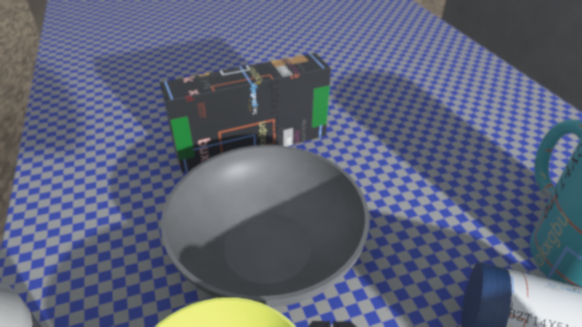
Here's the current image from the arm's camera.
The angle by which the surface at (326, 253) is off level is 34 degrees.
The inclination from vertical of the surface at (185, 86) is 90 degrees.
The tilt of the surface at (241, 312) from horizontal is 82 degrees.
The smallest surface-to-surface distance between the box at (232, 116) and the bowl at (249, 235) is 3.6 cm.
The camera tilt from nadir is 49 degrees.
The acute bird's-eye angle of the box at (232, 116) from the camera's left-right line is 23 degrees.
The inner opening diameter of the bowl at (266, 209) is 13.1 cm.
